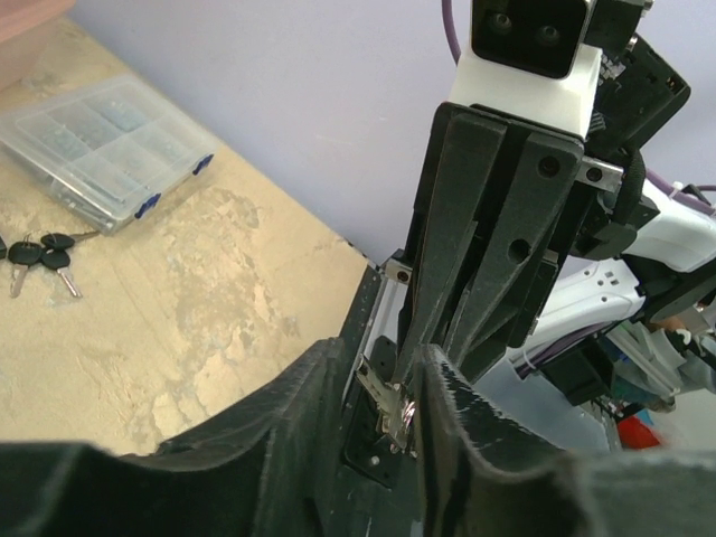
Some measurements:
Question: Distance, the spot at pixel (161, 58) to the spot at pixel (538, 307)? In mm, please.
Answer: I get 715 mm.

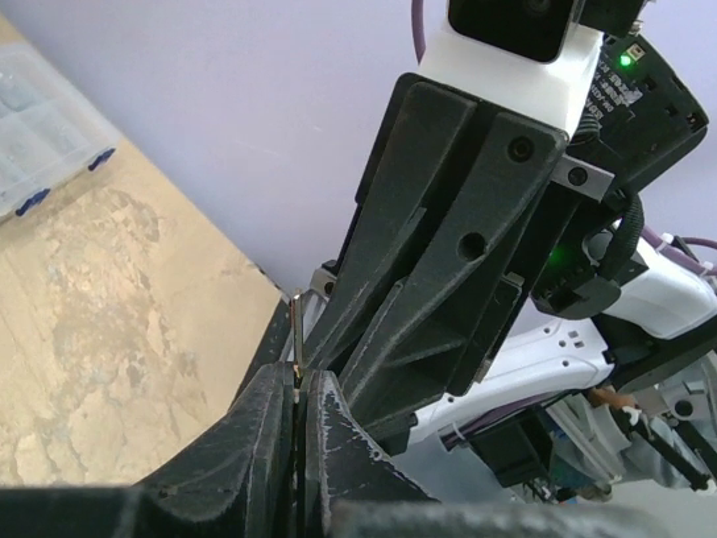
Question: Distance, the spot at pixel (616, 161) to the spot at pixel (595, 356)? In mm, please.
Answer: I get 302 mm.

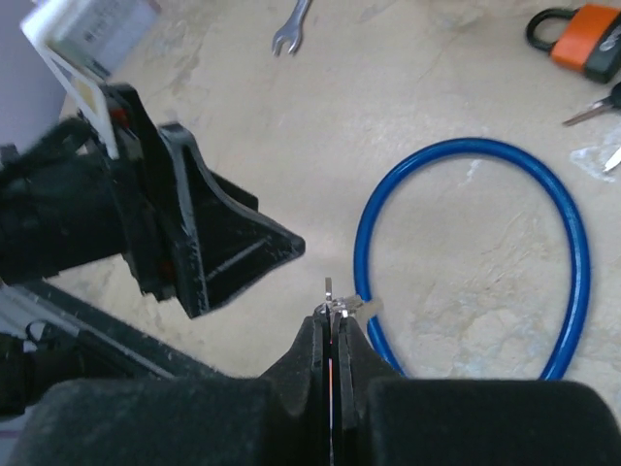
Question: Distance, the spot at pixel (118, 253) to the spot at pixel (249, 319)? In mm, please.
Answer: I get 207 mm.

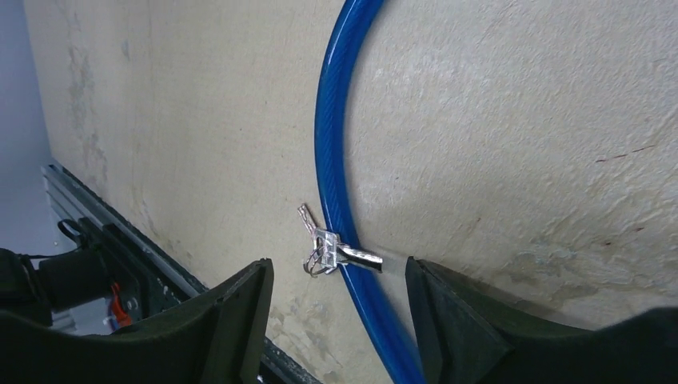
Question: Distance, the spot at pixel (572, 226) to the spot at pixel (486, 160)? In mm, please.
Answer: I get 35 mm.

